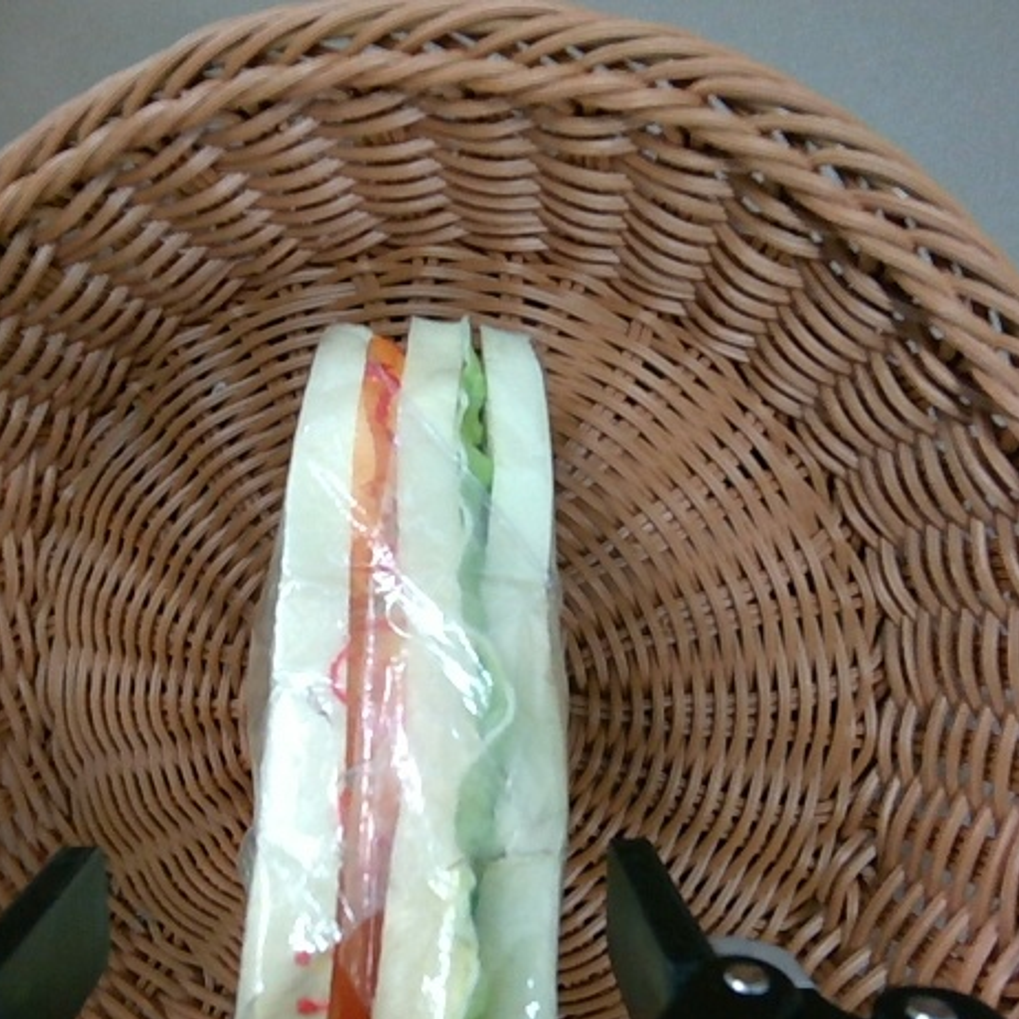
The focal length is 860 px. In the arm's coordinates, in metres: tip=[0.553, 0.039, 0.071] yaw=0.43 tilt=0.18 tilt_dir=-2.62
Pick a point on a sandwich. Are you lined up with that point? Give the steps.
Sandwich: pixel (409, 728)
Spot straight below the gripper: (351, 816)
Error right in the picture ~ 0.016 m
Error up in the picture ~ 0.027 m
Picture right, in the arm's axes = (cos(yaw), sin(yaw)) = (cos(0.43), sin(0.43)) = (0.909, 0.417)
Picture up, in the arm's axes = (-sin(yaw), cos(yaw)) = (-0.417, 0.909)
Move = error right * picture right + error up * picture up = 0.016 * (0.909, 0.417) + 0.027 * (-0.417, 0.909) = (0.003, 0.031) m
Goal = tip + move = (0.553, 0.039) + (0.003, 0.031) = (0.556, 0.070) m
Distance to move = sqrt(0.003**2 + 0.031**2) = 0.031 m
Lined up (within 0.02 m)? 0.031 >= 0.02, so no
